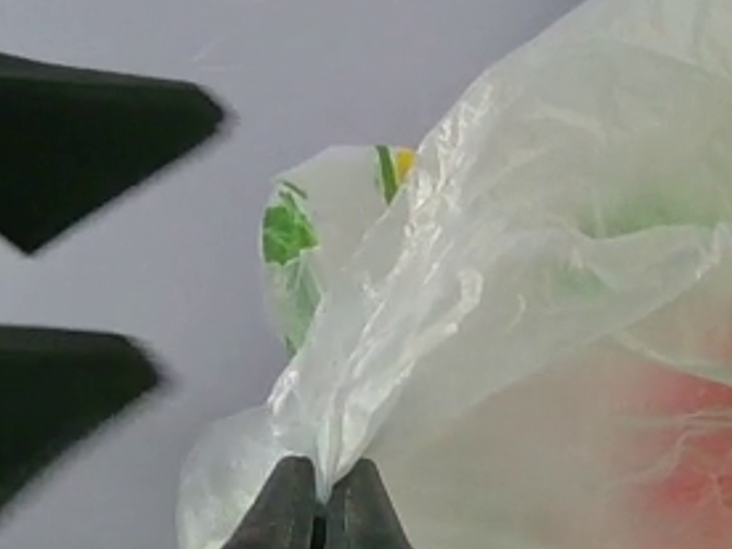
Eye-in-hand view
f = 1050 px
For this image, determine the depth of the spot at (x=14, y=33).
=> 23.7 inches
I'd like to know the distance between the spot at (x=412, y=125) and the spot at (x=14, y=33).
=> 9.4 inches
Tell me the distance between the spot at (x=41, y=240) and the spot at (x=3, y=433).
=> 3.8 inches
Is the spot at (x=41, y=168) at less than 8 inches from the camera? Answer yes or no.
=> no
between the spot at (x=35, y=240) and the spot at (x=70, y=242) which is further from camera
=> the spot at (x=70, y=242)
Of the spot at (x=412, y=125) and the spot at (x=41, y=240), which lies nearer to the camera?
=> the spot at (x=41, y=240)
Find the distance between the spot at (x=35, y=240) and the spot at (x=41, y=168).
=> 1.0 inches
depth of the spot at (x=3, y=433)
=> 7.6 inches
